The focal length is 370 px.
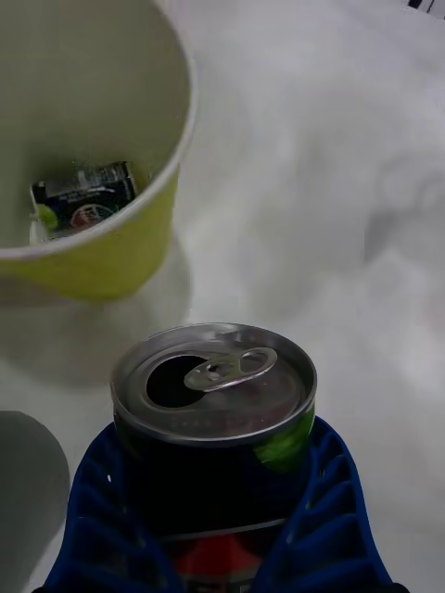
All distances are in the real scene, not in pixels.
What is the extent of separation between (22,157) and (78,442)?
292 mm

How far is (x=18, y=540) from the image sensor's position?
0.35 meters

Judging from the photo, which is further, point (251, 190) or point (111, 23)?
point (251, 190)

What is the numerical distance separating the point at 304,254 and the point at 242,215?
0.09m

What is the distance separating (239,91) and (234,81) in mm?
17

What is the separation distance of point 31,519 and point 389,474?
37.7 centimetres

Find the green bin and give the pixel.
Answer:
(103, 255)

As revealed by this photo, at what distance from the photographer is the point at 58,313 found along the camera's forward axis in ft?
1.32

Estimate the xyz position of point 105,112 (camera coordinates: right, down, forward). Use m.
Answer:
(-0.107, -0.171, 0.332)

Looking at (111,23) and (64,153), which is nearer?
(111,23)

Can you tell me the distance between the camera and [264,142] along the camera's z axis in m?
0.47

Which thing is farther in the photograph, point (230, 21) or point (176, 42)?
point (230, 21)

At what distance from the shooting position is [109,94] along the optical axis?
1.025 ft

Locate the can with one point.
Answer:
[214,389]

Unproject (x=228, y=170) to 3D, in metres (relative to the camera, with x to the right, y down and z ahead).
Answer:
(0.009, -0.162, 0.459)

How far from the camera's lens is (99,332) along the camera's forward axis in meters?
0.40

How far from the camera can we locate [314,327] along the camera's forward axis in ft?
1.40

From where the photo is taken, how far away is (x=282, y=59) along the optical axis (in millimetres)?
504

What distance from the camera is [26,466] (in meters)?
0.37
